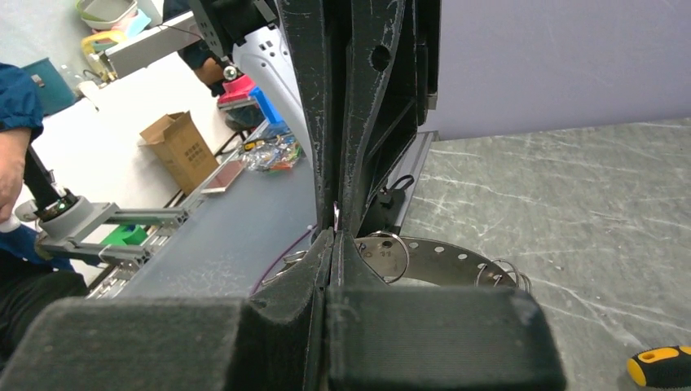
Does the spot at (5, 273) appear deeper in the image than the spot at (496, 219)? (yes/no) Yes.
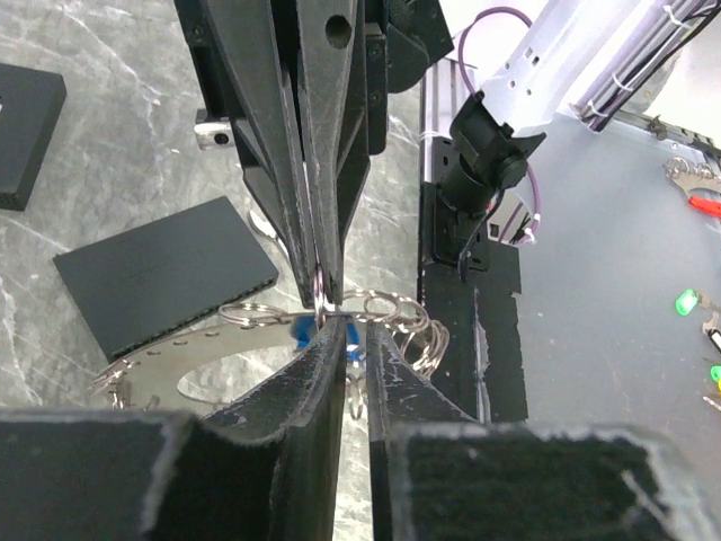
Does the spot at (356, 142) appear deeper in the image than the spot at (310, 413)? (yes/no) Yes.
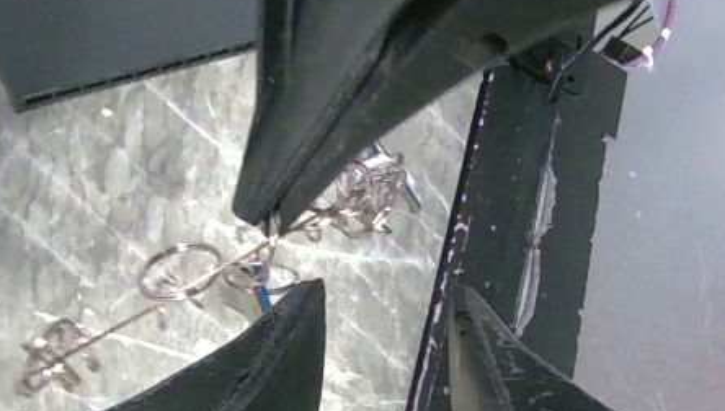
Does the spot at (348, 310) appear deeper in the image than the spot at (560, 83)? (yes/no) No.
